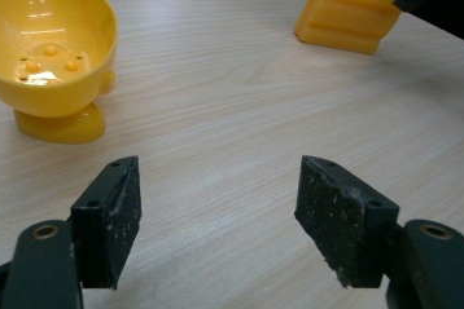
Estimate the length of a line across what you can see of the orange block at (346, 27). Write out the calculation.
True size ≈ 11.6 cm
Opposite edges: (296, 27), (392, 27)
Size in the image = 392 − 296 = 96 px
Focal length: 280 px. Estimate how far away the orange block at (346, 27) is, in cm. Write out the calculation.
Depth = focal length × true size ÷ size in the image = 280 × 11.6 ÷ 96 = 33.8 cm
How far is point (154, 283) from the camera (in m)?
0.126
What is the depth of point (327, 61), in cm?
33.3
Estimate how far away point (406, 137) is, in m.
0.256
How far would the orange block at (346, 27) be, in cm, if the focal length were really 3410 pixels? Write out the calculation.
Depth = focal length × true size ÷ size in the image = 3410 × 11.6 ÷ 96 = 412.0 cm
